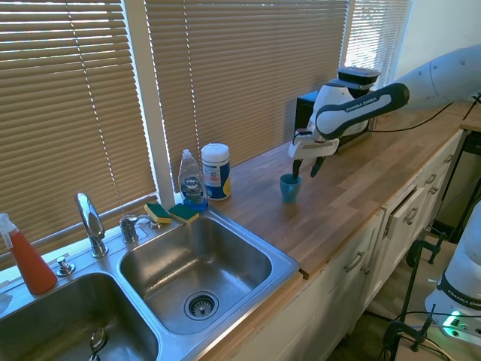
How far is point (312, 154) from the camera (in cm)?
104.6
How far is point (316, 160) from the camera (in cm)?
111.1
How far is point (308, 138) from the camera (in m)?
1.00
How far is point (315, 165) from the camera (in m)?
1.12
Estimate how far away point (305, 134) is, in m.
0.99
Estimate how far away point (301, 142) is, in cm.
98.7
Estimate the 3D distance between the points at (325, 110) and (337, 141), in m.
0.25
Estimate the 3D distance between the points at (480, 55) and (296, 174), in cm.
59.1
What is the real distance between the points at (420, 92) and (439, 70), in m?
0.06
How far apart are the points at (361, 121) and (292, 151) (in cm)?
26.3
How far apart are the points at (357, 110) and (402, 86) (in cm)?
11.4
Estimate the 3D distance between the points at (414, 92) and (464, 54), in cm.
11.4
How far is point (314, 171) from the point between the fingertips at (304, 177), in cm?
4.6
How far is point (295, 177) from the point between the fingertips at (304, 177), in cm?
5.1
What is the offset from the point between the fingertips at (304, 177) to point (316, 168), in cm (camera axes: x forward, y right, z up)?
-0.4, 4.3, 3.0
